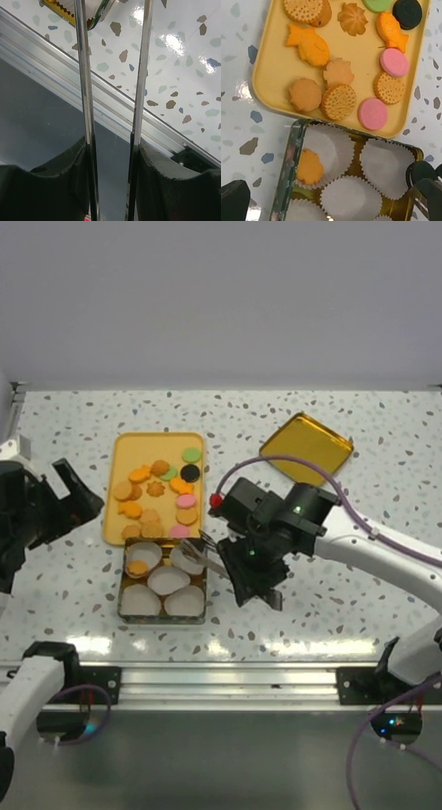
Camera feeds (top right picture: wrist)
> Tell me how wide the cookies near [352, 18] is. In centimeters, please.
4.0
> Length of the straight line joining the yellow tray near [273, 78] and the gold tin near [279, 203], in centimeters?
14.8
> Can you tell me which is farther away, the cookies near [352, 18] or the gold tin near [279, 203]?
cookies
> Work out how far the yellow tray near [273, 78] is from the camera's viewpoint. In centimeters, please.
37.0
